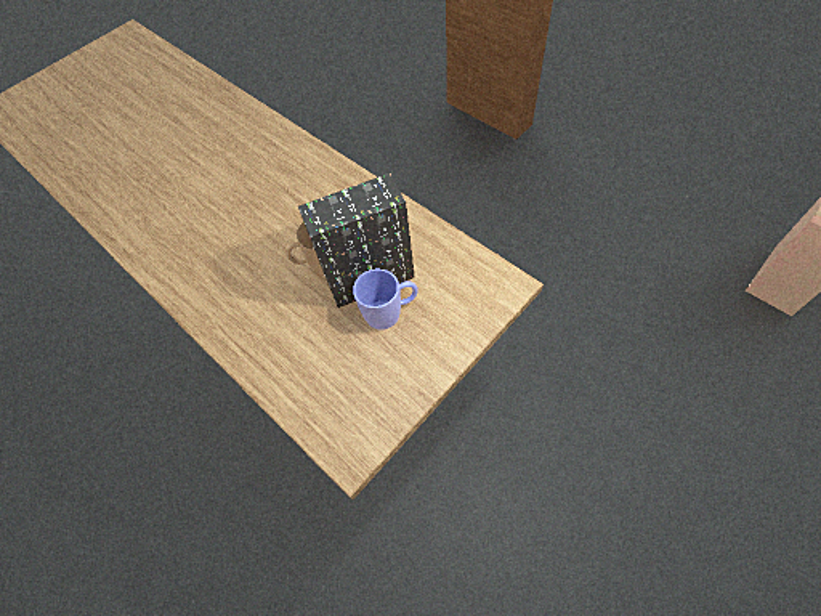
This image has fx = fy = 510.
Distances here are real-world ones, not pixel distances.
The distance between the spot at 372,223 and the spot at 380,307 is 145mm.
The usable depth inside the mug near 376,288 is 94mm.
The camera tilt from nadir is 30 deg.
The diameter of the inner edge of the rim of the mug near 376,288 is 75mm.
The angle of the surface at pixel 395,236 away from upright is 0 deg.
